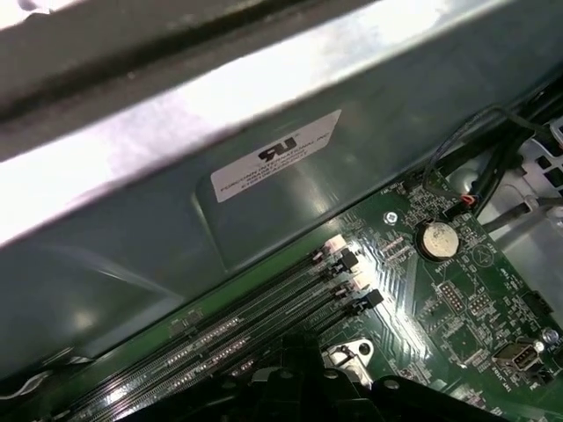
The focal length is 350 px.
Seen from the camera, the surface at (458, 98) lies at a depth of 120 mm.
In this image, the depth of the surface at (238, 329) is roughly 165 mm.
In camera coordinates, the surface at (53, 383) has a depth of 152 mm.
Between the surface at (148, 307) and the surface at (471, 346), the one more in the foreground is the surface at (148, 307).
